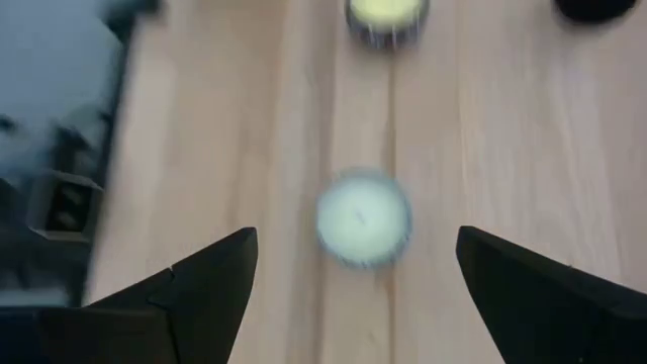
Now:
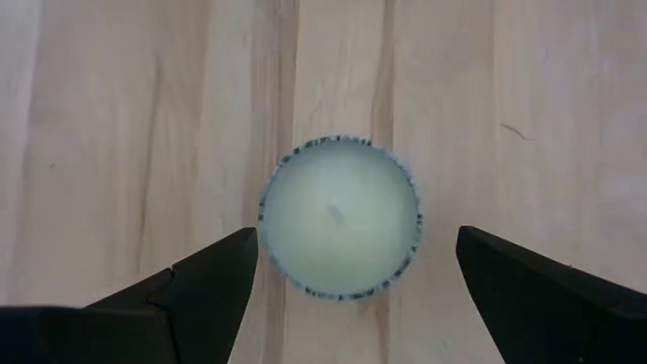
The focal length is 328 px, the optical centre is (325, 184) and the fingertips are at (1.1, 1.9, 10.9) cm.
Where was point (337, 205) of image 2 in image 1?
[361, 211]
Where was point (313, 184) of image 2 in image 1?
[347, 198]
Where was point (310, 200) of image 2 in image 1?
[345, 208]
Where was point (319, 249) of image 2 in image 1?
[350, 235]
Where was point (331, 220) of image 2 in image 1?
[357, 219]
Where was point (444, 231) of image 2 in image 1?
[430, 231]
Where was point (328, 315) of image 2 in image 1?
[355, 286]
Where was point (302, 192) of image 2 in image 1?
[340, 203]
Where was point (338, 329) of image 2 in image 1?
[361, 295]
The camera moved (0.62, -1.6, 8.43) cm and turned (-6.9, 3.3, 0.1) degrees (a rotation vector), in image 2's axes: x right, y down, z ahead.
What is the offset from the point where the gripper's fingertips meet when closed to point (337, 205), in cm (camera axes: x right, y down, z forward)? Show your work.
Match in image 1: (361, 211)
Lens distortion: small
Without the rotation = (361, 211) rotated by (6.9, -3.3, -0.1) degrees = (342, 171)
Shift in y = 171 - 205 = -34 px
Pixels from centre = 171 - 184 = -13 px
Depth = (focal length * move down - pixels from centre * move ahead) / shift = (328 * (-1.6) - (-13) * 8.43) / (-34) = (-524.8 - (-109.59)) / (-34) = -415.21 / (-34) = 12.2 cm
Right of the camera = (x - centre x) * depth / focal length = (337 - 325) * 12.2 / 328 = 0.4 cm
Down from the camera = (y - centre y) * depth / focal length = (205 - 184) * 12.2 / 328 = 0.8 cm
Offset = (right, down, depth) - fingertips = (0.4, 0.8, 12.2) - (1.1, 1.9, 10.9) = (-0.7, -1.1, 1.3) cm
Would the fingertips close on that exact spot? no
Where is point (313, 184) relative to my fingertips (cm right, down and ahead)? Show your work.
Match in image 1: (347, 198)
Lens distortion: small
Without the rotation = (347, 198) rotated by (6.9, -3.3, -0.1) degrees = (328, 158)
Shift in y = 158 - 184 = -26 px
Pixels from centre = 158 - 184 = -26 px
Depth = (focal length * move down - pixels from centre * move ahead) / shift = (328 * (-1.6) - (-26) * 8.43) / (-26) = (-524.8 - (-219.18)) / (-26) = -305.62 / (-26) = 11.8 cm
Right of the camera = (x - centre x) * depth / focal length = (313 - 325) * 11.8 / 328 = -0.4 cm
Down from the camera = (y - centre y) * depth / focal length = (184 - 184) * 11.8 / 328 = 0.0 cm
Offset = (right, down, depth) - fingertips = (-0.4, 0.0, 11.8) - (1.1, 1.9, 10.9) = (-1.5, -1.9, 0.9) cm
Would the fingertips close on that exact spot? maybe
